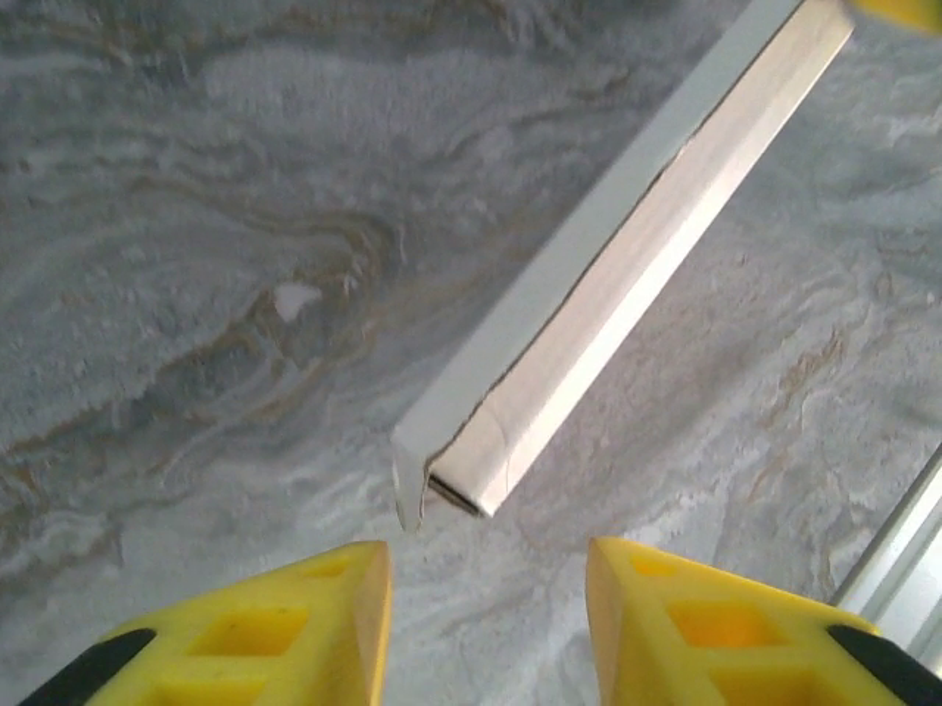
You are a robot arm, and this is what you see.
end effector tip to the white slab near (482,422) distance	0.050 metres
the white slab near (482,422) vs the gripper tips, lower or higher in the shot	higher
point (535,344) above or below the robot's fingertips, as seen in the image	above
